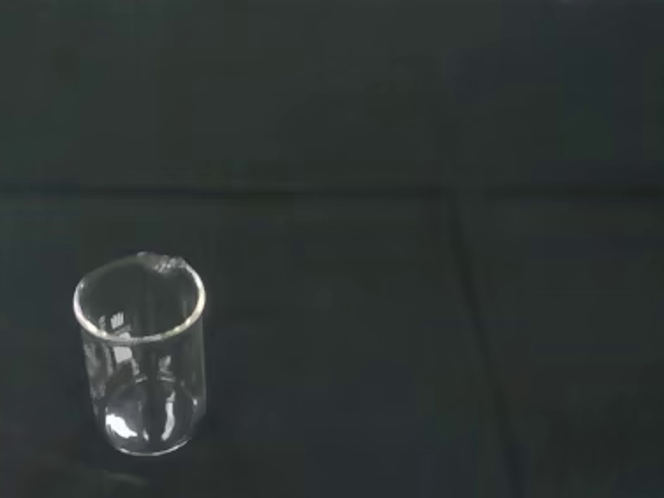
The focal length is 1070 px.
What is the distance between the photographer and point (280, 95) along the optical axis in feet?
2.904

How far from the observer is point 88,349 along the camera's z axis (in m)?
0.574

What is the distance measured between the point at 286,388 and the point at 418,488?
0.337 feet

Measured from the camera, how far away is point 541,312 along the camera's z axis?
0.705m

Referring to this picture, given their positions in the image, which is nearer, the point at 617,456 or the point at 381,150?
the point at 617,456

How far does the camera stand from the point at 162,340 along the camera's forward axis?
0.559 m

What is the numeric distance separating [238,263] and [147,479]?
0.184m

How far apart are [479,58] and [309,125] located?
18.1cm

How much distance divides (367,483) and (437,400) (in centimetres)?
7.5

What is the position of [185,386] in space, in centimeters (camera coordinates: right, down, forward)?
(-8.1, 7.6, 59.6)

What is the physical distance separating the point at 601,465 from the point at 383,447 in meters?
0.123

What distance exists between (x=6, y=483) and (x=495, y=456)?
0.897 feet

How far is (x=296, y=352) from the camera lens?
67.0 centimetres

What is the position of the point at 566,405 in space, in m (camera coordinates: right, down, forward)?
(0.140, 0.094, 0.646)

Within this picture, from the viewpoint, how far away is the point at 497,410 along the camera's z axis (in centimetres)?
64.1

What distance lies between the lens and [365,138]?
845mm

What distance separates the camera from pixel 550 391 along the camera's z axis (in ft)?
2.147

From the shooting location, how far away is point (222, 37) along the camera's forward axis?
37.45 inches

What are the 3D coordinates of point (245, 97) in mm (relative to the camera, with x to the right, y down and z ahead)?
(-71, -125, 882)

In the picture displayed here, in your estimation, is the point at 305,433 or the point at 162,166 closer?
the point at 305,433

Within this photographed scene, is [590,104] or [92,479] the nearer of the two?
[92,479]
